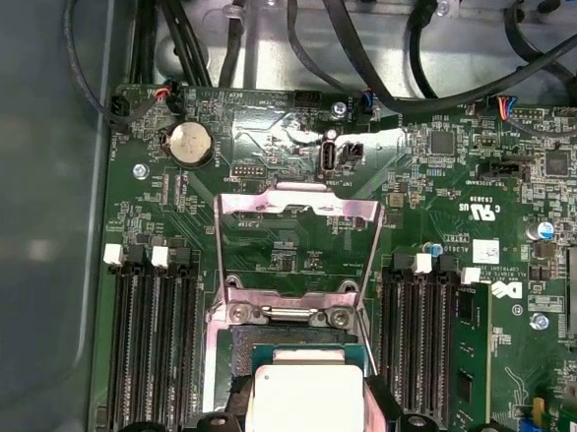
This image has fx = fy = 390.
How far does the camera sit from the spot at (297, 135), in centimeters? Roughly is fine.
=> It's about 19 cm away.
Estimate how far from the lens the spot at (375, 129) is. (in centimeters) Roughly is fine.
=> That's 19 cm.
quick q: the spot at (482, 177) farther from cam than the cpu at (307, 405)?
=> Yes
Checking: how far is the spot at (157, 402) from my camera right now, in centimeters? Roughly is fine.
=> The spot at (157, 402) sits about 18 cm away.
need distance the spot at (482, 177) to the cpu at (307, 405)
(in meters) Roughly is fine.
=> My estimate is 0.14 m.
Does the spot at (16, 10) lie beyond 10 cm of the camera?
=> Yes
